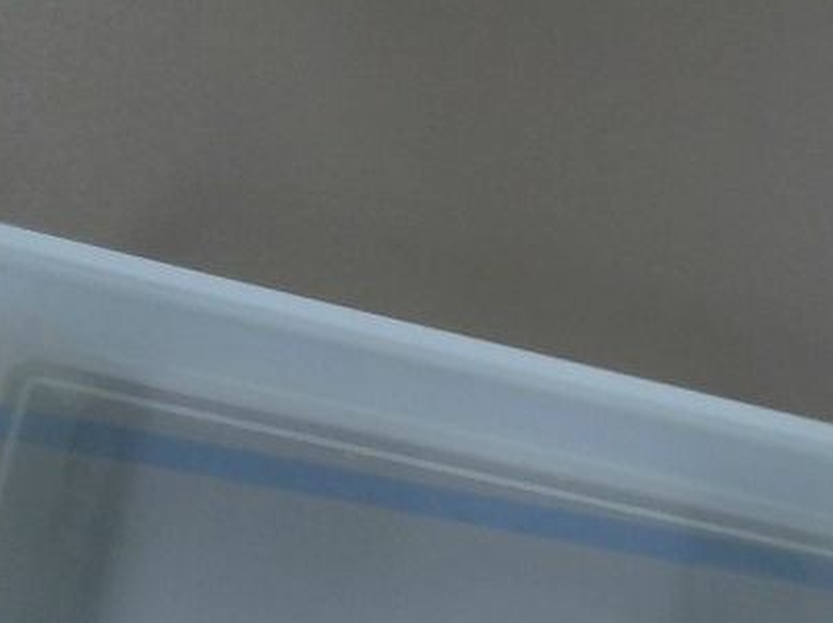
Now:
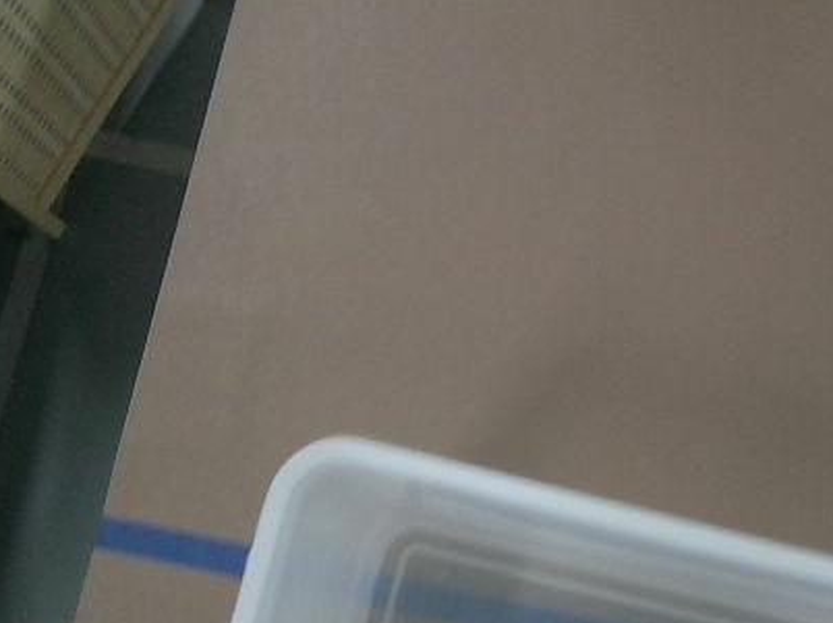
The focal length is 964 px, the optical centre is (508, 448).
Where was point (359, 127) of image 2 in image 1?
out of view
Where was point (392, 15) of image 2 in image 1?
out of view
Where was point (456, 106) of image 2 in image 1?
out of view
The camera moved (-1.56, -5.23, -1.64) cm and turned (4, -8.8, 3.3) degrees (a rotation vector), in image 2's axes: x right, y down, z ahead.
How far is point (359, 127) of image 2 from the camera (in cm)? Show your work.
Same point in image 1: out of view, so can't triangulate
Depth ≈ 35.8 cm
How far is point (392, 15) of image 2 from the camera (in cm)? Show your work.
Same point in image 1: out of view, so can't triangulate
Depth ≈ 36.6 cm
